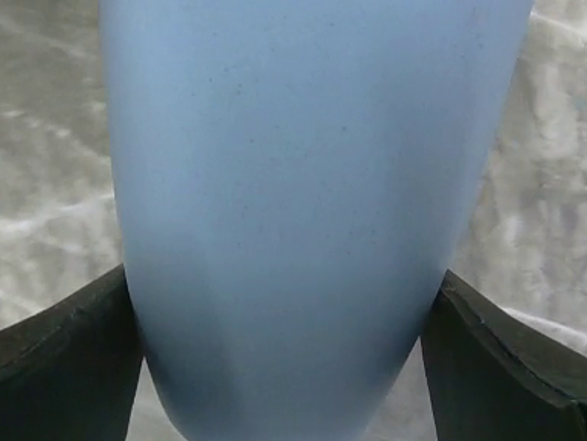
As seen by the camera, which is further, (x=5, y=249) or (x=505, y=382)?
(x=5, y=249)

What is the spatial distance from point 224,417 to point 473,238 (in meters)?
0.09

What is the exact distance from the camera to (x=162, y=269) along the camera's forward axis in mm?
103

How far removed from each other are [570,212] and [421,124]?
9.6cm

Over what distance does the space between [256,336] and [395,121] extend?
0.144 feet

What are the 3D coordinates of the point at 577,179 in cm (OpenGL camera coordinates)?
(7.7, 1.1, -16.0)

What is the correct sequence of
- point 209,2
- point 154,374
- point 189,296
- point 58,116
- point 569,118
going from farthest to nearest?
point 58,116 > point 569,118 > point 154,374 > point 189,296 > point 209,2

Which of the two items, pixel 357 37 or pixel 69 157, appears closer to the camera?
pixel 357 37

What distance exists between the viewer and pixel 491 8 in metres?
0.08

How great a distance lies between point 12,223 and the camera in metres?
0.19

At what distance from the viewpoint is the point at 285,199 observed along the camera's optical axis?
0.292 feet

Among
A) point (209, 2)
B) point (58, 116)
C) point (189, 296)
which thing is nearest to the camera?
point (209, 2)

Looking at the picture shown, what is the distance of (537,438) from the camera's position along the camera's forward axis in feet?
0.23

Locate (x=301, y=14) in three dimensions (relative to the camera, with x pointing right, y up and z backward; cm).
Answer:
(0.1, 2.6, -7.6)

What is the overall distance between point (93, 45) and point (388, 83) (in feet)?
0.38

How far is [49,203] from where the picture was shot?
18.6 cm

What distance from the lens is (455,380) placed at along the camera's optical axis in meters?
0.11

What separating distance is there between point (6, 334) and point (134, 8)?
5.5cm

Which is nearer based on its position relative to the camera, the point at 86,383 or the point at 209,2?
the point at 209,2

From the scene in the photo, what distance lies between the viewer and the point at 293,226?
91 millimetres

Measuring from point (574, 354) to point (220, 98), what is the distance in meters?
0.06

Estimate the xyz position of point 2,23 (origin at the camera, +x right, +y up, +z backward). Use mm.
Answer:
(-84, 57, -171)

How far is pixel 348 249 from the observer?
0.10m
